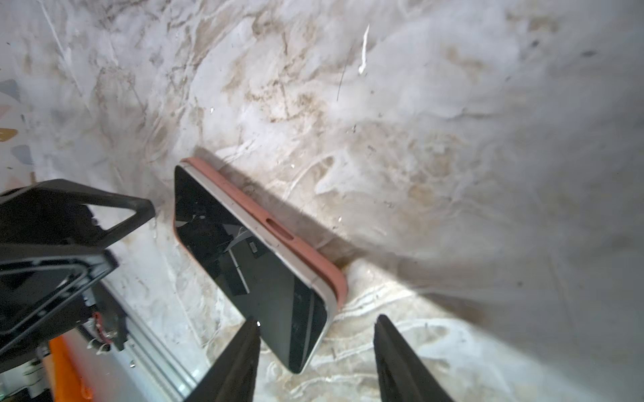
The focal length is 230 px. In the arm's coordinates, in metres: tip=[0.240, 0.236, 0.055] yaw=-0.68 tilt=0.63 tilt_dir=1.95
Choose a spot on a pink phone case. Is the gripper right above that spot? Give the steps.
Pink phone case: pixel (327, 271)
Where the gripper would land: (343, 294)
Error right in the picture ≈ -0.010 m
Error up in the picture ≈ 0.009 m
Picture right, in the arm's axes = (cos(yaw), sin(yaw)) = (cos(-0.68), sin(-0.68)) = (0.778, -0.629)
Picture up, in the arm's axes = (-sin(yaw), cos(yaw)) = (0.629, 0.778)
Move = error right × picture right + error up × picture up = -0.010 × (0.778, -0.629) + 0.009 × (0.629, 0.778) = (-0.002, 0.013) m
Goal = tip + move = (0.240, 0.236) + (-0.002, 0.013) = (0.238, 0.249) m
Distance to move = √((-0.002)² + 0.013²) = 0.013 m
Lined up (within 0.02 m)? 0.013 < 0.02, so yes
